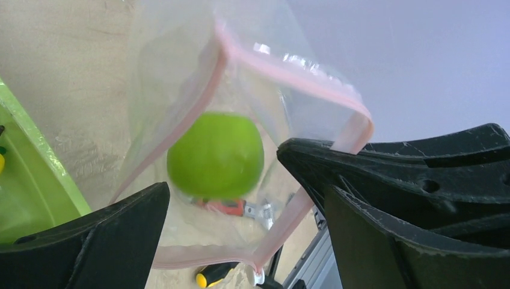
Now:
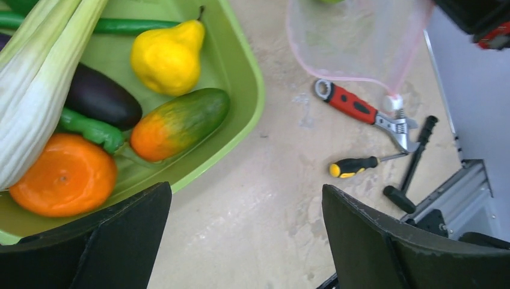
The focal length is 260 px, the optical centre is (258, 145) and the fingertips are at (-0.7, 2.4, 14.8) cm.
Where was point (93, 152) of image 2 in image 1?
out of view
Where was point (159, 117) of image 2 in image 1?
out of view
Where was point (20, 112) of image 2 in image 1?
out of view
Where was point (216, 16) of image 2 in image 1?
[21, 142]
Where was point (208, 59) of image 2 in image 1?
[17, 179]
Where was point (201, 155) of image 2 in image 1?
out of view
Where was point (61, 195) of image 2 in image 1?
out of view
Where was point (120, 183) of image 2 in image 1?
out of view
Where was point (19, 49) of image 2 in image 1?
out of view
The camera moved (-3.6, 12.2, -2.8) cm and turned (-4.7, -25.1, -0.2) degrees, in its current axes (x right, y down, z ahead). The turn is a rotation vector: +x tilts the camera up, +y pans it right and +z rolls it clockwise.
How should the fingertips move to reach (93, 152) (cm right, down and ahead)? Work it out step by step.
Same point in image 1: out of view, so can't triangulate
Estimated depth ≈ 24.3 cm
Right of the camera ≈ -15.6 cm
Down from the camera ≈ 0.7 cm
From the fingertips = (right, down, depth) − fingertips = (-15.6, 0.7, 24.3) − (-0.7, 2.4, 14.8) = (-14.9, -1.7, 9.5) cm
Is that point where the fingertips would close? no
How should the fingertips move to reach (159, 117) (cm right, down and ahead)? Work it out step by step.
Same point in image 1: out of view, so can't triangulate
Estimated depth ≈ 26.5 cm
Right of the camera = (x − centre x) × depth / focal length = (159 − 258) × 26.5 / 260 = -10.1 cm
Down from the camera = (y − centre y) × depth / focal length = (117 − 145) × 26.5 / 260 = -2.9 cm
From the fingertips = (right, down, depth) − fingertips = (-10.1, -2.9, 26.5) − (-0.7, 2.4, 14.8) = (-9.4, -5.3, 11.7) cm
Is that point where the fingertips would close? no
